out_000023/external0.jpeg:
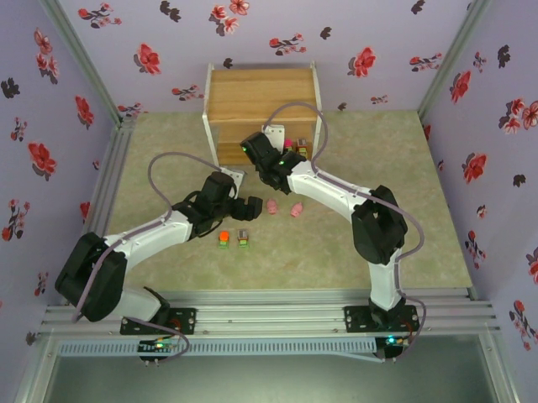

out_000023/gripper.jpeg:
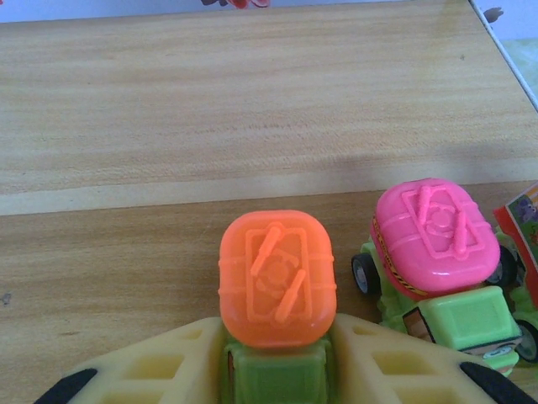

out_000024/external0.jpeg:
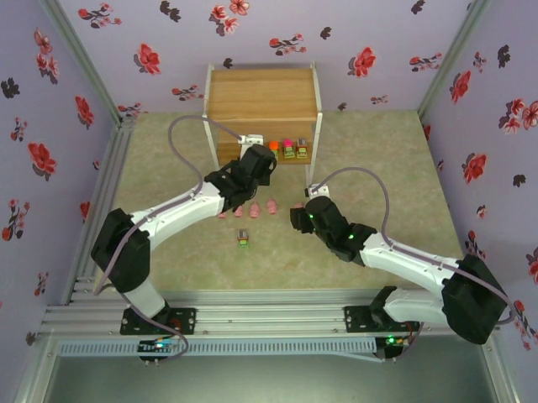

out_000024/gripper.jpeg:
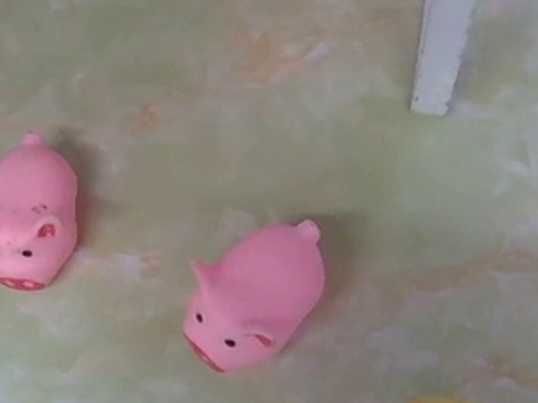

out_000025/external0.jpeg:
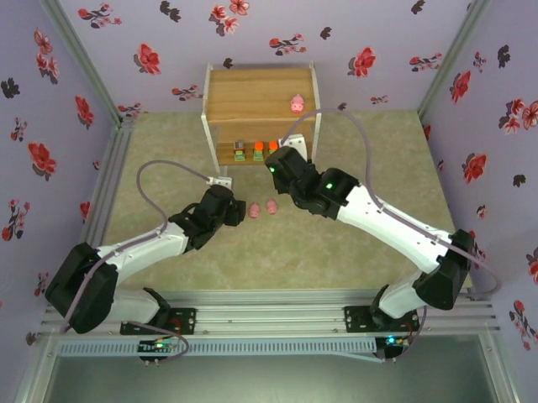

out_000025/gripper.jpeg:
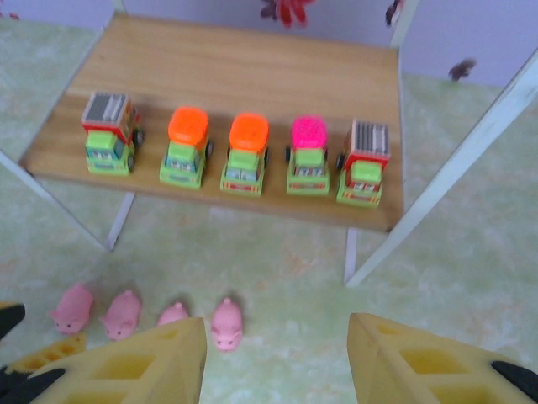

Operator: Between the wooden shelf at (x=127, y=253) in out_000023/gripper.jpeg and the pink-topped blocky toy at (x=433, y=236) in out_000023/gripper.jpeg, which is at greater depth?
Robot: wooden shelf
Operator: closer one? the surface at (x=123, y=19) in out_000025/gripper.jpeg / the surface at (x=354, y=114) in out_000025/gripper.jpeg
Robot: surface at (x=354, y=114) in out_000025/gripper.jpeg
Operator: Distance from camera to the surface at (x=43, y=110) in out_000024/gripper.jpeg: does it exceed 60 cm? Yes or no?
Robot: No.
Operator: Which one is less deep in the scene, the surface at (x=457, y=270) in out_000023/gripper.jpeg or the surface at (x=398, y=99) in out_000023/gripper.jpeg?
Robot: surface at (x=457, y=270) in out_000023/gripper.jpeg
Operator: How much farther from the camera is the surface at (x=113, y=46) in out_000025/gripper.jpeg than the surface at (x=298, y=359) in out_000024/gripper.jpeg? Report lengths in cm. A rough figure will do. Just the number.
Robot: 9
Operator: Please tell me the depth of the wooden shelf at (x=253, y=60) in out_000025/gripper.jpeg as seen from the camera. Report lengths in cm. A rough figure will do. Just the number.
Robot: 31
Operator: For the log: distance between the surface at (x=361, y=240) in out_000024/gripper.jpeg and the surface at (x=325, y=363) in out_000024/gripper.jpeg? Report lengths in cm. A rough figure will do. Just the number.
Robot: 4
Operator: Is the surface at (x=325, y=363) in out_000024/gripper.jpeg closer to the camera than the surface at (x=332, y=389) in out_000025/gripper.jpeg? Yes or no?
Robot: Yes.
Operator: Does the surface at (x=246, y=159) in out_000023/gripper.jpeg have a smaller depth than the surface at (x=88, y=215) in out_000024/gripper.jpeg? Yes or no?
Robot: Yes.
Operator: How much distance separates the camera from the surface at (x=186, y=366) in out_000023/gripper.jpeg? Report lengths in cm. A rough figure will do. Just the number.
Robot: 6
